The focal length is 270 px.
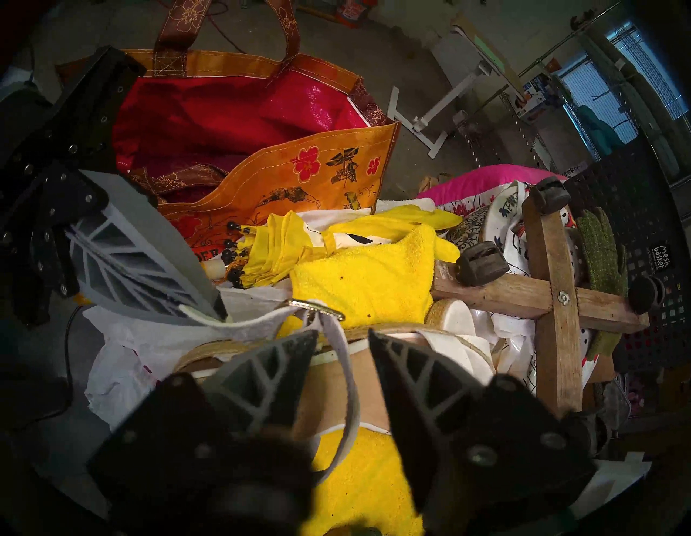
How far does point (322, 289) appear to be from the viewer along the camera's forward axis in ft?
0.720

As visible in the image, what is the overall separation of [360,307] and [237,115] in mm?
334

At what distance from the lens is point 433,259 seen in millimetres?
295

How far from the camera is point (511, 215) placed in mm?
386

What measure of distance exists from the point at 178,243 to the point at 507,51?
318.7 centimetres

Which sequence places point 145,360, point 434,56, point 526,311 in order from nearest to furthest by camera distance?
point 145,360, point 526,311, point 434,56

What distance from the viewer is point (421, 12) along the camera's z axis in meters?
2.362

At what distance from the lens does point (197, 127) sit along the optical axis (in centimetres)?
32.9

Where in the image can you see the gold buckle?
(318,307)

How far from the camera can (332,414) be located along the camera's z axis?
0.163 meters

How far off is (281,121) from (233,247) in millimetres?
275

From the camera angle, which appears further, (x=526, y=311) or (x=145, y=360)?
(x=526, y=311)

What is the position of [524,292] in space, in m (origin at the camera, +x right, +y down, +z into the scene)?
(0.206, 0.037, 0.277)

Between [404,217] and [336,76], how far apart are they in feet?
0.800

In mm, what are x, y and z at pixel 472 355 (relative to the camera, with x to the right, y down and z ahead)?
(107, 79, 206)

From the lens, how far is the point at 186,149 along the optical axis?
13.80 inches

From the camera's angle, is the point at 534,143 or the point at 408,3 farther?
the point at 408,3

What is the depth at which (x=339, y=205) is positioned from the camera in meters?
0.355
